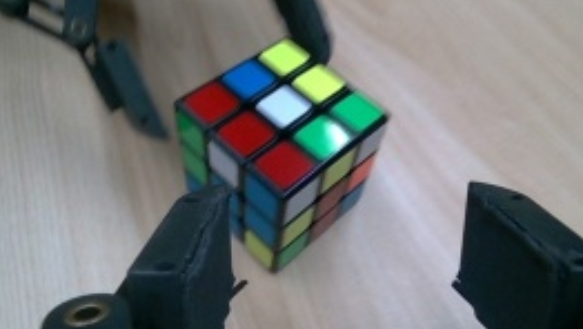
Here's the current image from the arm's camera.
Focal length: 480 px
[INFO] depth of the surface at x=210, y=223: 8.2 cm.
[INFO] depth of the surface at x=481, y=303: 8.7 cm.
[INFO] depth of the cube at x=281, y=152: 16.1 cm.
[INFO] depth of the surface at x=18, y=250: 19.3 cm.
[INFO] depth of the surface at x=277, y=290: 19.2 cm.
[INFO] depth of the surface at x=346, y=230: 21.1 cm.
